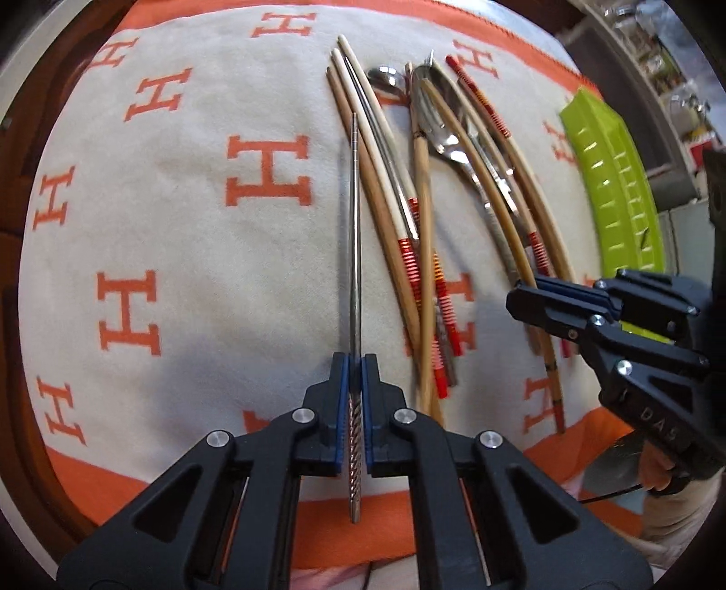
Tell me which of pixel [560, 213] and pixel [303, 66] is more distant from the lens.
pixel [560, 213]
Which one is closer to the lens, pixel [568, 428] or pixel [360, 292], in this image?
pixel [360, 292]
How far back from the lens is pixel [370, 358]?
0.113 m
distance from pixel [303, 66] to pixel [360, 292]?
0.150 m
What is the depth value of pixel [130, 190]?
0.112 m
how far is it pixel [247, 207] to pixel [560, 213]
0.220 m
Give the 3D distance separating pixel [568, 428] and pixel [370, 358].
0.198 m
